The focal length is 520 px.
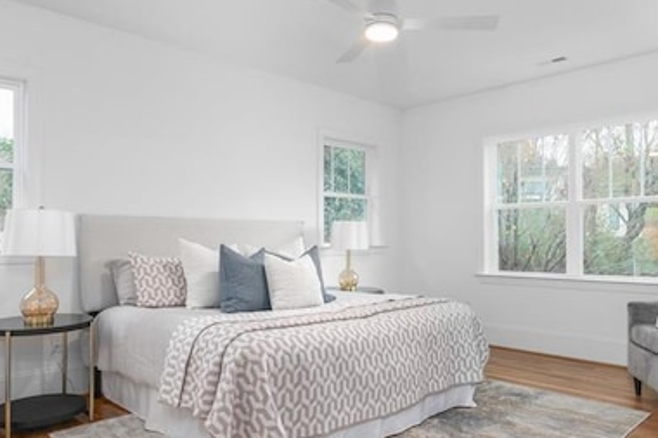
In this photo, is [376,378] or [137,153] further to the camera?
[137,153]

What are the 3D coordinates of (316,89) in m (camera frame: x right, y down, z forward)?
(-0.12, -1.30, 5.40)

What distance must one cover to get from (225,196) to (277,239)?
0.61m

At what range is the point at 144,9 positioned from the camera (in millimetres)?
3696

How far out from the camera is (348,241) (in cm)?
490

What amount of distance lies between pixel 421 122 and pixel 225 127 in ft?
7.89

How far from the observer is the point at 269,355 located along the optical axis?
7.56ft

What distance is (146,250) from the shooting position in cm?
399

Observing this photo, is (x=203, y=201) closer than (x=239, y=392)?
No

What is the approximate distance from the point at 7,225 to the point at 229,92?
7.33 ft

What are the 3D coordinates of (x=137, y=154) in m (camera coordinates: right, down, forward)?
(-1.47, -0.48, 4.12)

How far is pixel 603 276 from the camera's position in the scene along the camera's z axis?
4.60 m

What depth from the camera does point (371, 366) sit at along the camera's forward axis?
2680 mm

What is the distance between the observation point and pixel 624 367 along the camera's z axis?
14.0 ft

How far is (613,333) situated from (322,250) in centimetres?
280

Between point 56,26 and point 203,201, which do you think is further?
point 203,201

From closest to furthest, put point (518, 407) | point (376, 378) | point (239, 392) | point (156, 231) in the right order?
point (239, 392)
point (376, 378)
point (518, 407)
point (156, 231)

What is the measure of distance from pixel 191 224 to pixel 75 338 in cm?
120

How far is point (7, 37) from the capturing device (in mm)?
3555

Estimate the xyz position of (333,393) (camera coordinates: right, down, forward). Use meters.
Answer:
(0.02, 0.86, 2.50)

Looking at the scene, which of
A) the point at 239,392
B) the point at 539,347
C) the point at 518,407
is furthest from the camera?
the point at 539,347

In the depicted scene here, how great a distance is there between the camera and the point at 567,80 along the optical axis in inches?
189

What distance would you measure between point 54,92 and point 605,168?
451cm
